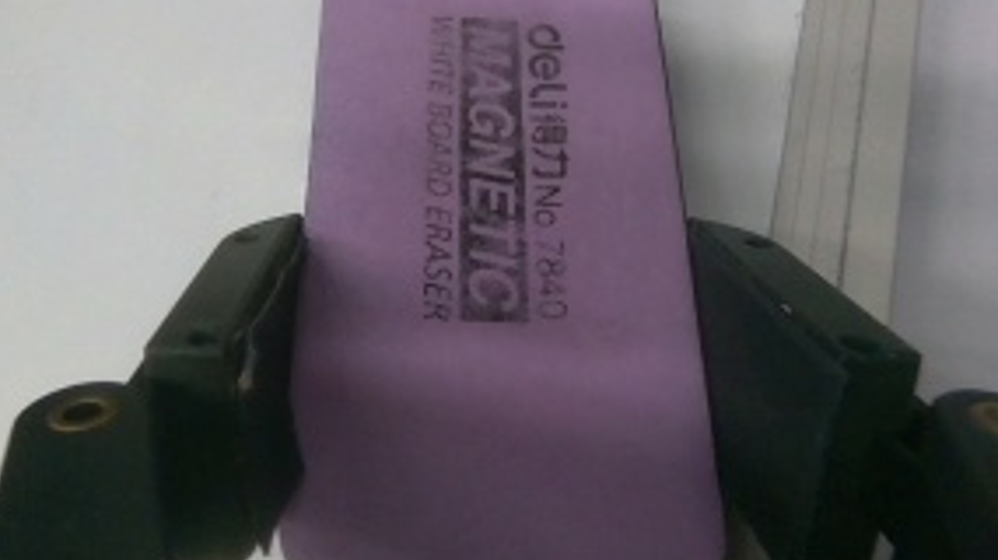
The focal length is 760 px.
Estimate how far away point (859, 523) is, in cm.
7.0
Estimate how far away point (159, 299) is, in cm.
16.6
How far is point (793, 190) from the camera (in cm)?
12.0
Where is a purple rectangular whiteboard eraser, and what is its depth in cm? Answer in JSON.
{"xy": [502, 414], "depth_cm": 8.5}
